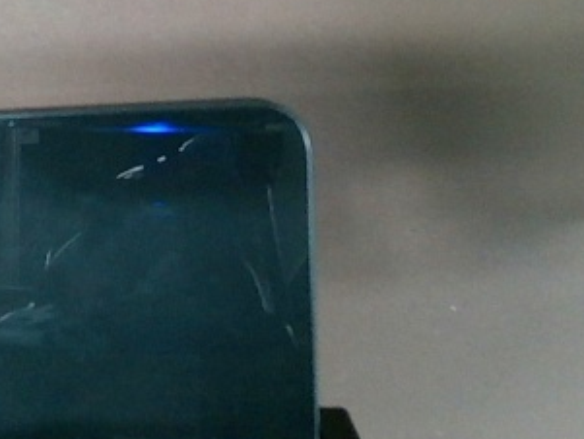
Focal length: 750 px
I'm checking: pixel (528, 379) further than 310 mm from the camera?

No.

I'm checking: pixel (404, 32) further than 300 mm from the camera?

No.

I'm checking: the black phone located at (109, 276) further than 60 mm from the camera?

Yes.

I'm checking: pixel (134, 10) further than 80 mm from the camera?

Yes.

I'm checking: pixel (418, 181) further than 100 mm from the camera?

Yes.

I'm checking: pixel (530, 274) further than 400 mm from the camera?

No.

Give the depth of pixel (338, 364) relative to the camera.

196 mm, roughly.

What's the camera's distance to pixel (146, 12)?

About 157 mm from the camera.

